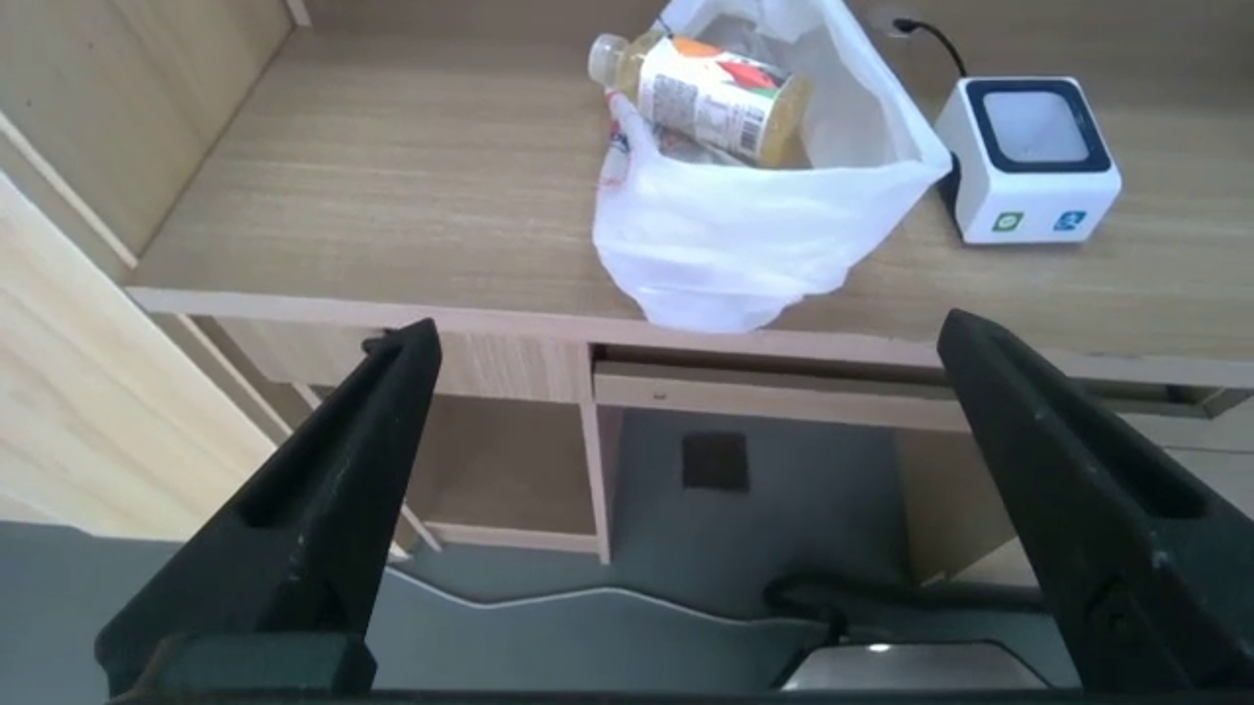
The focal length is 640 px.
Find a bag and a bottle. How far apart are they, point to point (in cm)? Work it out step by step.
Bag: pixel (725, 241), depth ≈ 34.1 cm
Bottle: pixel (712, 94), depth ≈ 46.1 cm
Gap across the image ≈ 12.9 cm
Depth gap = 46.1 - 34.1 = 12.0 cm
Straight-line distance = √(gap across the image² + depth gap²) = √(12.9² + 12.0²) = 17.6 cm
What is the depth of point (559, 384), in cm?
51.1
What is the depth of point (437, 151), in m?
0.493
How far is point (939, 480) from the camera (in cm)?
93.6
